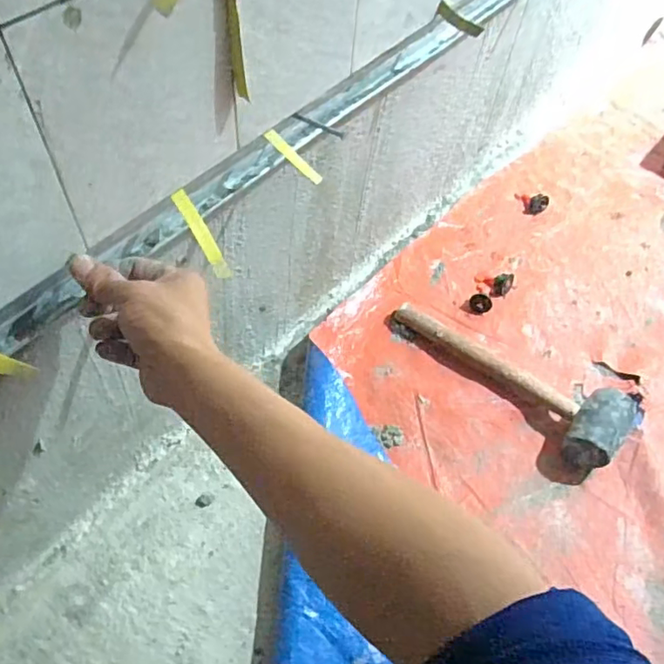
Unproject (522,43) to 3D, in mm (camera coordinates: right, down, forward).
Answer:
(295, -449, 924)

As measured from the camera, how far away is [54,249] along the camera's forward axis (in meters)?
0.36

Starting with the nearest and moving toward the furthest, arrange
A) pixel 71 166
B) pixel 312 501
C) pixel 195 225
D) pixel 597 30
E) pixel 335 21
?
1. pixel 312 501
2. pixel 71 166
3. pixel 195 225
4. pixel 335 21
5. pixel 597 30

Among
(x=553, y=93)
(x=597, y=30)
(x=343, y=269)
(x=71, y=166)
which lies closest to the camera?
(x=71, y=166)

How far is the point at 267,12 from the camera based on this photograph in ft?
1.34

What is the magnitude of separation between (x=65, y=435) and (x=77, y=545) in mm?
191

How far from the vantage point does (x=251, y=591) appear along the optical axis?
0.62 m

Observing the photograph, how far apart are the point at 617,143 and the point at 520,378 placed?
2.213ft

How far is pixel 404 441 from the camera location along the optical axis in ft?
2.44

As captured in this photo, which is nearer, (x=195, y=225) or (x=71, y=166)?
(x=71, y=166)

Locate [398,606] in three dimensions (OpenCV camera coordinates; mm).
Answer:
(33, 136, 278)

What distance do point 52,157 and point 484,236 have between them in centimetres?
78.8

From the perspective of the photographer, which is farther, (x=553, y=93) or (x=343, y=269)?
(x=553, y=93)

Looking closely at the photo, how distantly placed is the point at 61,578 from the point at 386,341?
520mm

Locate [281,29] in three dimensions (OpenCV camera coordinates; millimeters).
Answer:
(-38, -225, 431)

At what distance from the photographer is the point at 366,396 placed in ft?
2.55

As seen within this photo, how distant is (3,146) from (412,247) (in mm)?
726

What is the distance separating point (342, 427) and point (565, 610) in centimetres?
45.5

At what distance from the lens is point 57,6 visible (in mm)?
285

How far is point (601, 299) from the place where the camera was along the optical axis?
0.93 m

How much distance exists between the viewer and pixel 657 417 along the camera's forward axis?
0.80 m

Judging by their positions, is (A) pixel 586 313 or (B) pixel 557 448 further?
(A) pixel 586 313

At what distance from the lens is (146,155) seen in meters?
0.39
